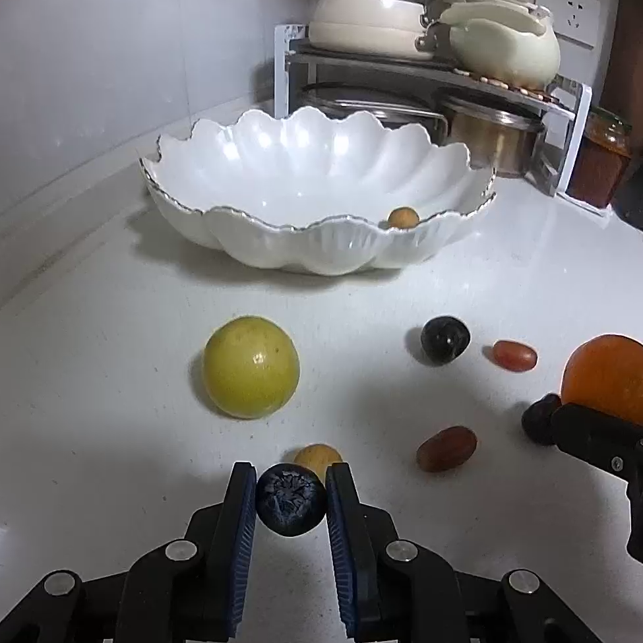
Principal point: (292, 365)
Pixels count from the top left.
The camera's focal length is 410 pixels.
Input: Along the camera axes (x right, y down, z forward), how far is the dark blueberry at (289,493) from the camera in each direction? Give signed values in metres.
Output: (0.000, 0.034, 0.107)
